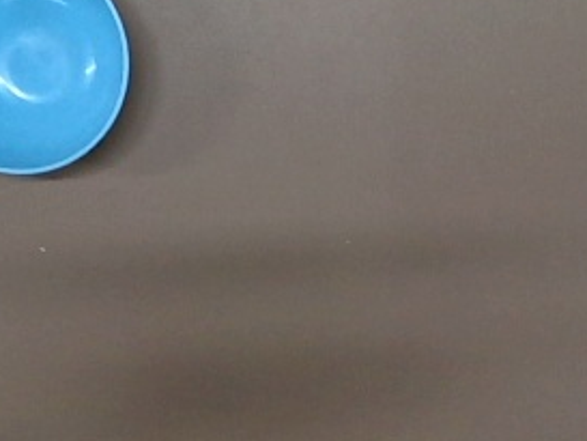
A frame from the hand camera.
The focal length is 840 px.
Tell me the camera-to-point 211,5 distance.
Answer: Roughly 21.1 in from the viewpoint.
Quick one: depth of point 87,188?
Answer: Roughly 21.7 in.
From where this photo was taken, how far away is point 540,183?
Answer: It's about 22.1 in away.
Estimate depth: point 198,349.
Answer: Approximately 22.5 in.
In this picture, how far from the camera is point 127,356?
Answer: Close to 22.5 in.
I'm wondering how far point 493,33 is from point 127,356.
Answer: Somewhere around 12.8 in.
